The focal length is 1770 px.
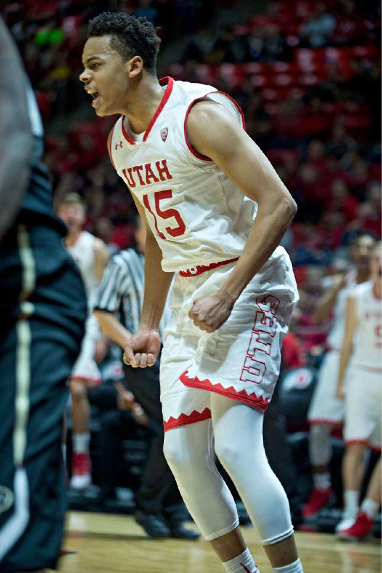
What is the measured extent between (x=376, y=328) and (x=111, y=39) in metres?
7.10

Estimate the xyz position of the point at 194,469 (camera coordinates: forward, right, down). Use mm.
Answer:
(5590, 11, 578)

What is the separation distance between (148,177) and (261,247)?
0.62 metres

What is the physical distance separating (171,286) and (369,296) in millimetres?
6525

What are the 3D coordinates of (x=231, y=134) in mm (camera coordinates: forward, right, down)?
(5367, 124, -462)

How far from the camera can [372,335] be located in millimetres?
12586

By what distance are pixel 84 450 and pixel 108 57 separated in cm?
872

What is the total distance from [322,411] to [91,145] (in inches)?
621

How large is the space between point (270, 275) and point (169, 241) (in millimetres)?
395

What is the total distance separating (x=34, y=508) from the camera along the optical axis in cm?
363

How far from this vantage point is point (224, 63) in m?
28.2

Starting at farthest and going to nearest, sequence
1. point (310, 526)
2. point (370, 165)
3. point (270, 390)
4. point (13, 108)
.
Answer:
point (370, 165) → point (310, 526) → point (270, 390) → point (13, 108)

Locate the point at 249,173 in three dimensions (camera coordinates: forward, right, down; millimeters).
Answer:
(5312, 175, -339)

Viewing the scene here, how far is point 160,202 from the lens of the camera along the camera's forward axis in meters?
5.74

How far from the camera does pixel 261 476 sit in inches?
209

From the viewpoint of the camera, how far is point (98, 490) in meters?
14.6

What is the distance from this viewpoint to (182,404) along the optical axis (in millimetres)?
5656

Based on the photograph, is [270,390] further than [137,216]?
No

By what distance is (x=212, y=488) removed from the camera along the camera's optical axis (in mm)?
5621

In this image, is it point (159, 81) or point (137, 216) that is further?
point (137, 216)

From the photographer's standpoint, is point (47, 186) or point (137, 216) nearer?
point (47, 186)

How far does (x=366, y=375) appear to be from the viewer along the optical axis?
41.3 feet

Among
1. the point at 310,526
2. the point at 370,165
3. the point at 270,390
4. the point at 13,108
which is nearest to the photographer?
the point at 13,108
